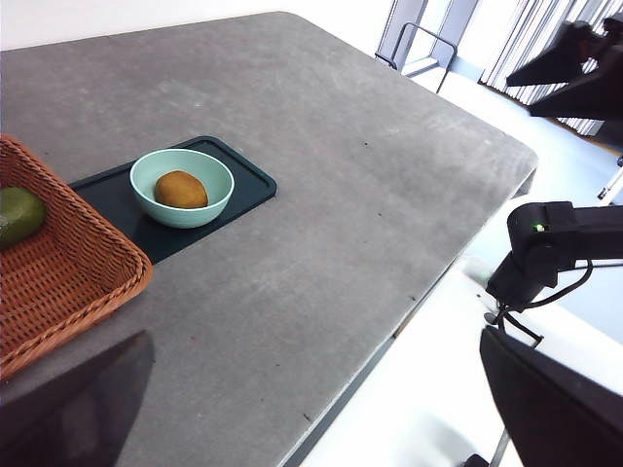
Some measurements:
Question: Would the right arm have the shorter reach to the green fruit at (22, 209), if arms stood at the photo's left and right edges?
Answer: no

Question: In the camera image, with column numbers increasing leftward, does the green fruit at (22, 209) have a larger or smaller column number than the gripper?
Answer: larger

